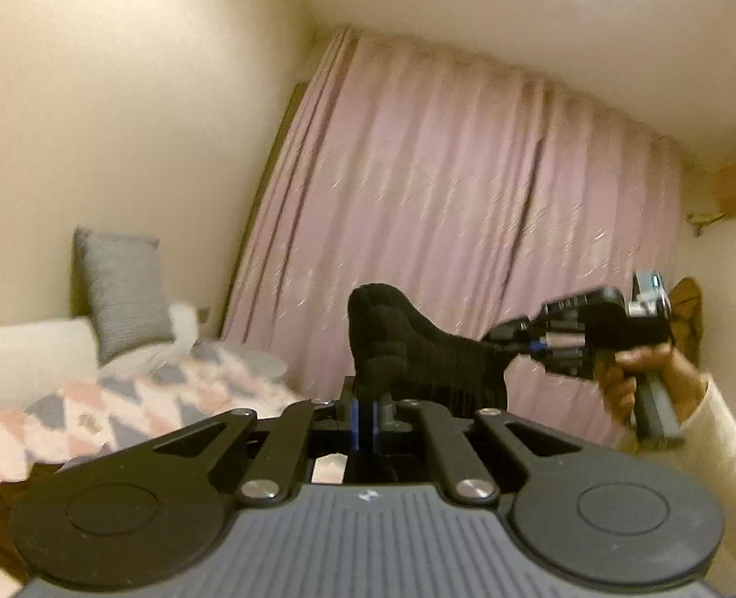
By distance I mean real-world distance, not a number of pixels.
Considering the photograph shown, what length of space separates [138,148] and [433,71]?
1658 millimetres

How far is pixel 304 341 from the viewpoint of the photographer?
2053 mm

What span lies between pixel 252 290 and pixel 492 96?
1.80m

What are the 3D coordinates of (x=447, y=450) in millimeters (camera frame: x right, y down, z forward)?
(17, 33, 74)

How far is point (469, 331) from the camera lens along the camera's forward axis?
1.92m

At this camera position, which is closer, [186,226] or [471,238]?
[186,226]

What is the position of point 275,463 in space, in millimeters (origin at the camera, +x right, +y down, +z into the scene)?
(-19, 34, 69)

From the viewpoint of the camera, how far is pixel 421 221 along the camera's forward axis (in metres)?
1.92

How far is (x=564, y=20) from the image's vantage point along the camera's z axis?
47.47 inches

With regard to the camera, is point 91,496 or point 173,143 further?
point 173,143

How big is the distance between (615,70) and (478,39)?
0.81 metres

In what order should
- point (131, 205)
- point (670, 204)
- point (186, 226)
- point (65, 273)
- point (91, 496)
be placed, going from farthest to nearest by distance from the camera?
point (670, 204) → point (186, 226) → point (131, 205) → point (65, 273) → point (91, 496)

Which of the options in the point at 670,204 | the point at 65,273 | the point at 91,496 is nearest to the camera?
the point at 91,496

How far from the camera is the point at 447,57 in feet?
5.96

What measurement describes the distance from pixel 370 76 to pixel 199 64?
111.5cm

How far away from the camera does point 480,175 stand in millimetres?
1854

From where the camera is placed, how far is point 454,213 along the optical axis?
1.89 m

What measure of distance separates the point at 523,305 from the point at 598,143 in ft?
3.66

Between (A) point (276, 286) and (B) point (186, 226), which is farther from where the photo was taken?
(A) point (276, 286)

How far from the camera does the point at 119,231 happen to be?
1.05 metres

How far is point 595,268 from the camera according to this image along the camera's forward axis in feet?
5.88

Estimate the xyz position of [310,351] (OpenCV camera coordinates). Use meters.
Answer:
(-0.325, 0.295, 2.053)

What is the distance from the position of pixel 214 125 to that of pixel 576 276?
1.99 meters
